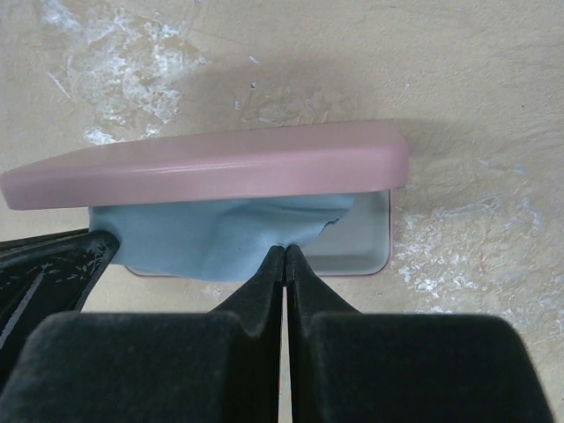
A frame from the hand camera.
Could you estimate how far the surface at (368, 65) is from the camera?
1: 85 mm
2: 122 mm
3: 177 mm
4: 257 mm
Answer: 3: 177 mm
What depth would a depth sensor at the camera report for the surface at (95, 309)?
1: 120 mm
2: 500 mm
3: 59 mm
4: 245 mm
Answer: 4: 245 mm
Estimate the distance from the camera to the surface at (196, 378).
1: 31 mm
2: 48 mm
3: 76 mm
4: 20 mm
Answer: 1: 31 mm
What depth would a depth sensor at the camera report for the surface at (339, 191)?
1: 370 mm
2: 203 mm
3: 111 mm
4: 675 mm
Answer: 3: 111 mm
